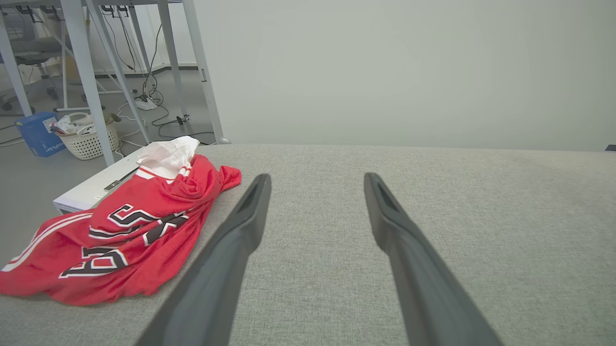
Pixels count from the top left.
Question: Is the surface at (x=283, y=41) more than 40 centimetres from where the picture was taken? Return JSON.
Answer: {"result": true}

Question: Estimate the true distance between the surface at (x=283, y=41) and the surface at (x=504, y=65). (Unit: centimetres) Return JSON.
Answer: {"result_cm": 52.6}

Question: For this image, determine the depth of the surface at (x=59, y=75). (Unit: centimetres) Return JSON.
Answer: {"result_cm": 177.3}

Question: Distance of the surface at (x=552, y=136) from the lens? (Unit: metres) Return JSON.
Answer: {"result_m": 0.609}

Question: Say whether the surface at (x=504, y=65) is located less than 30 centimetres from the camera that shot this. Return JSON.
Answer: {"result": false}

